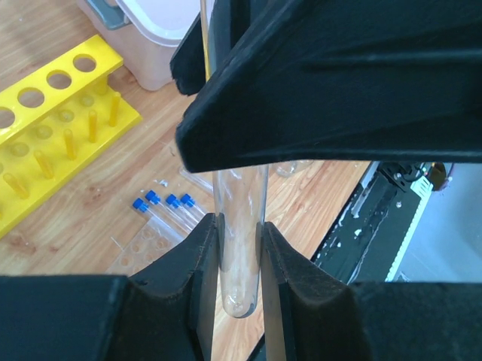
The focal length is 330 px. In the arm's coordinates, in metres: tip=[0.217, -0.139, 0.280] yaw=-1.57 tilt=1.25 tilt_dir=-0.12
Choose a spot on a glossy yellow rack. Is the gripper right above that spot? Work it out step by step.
Glossy yellow rack: pixel (50, 143)
Where the gripper would land: (239, 224)
Offset right in the picture ≈ -0.144 m
Offset up in the picture ≈ 0.133 m
Picture right, in the arm's axes = (cos(yaw), sin(yaw)) = (cos(-1.57), sin(-1.57)) = (0.001, -1.000)
Picture up, in the arm's axes = (-sin(yaw), cos(yaw)) = (1.000, 0.001)
Move = offset right * picture right + offset up * picture up = -0.144 * (0.001, -1.000) + 0.133 * (1.000, 0.001) = (0.133, 0.144) m
Goal = tip + move = (0.217, -0.139) + (0.133, 0.144) = (0.350, 0.005) m
Distance to move = sqrt(0.133^2 + 0.144^2) = 0.196 m
Lined up (within 0.02 m)? 0.196 >= 0.02, so no
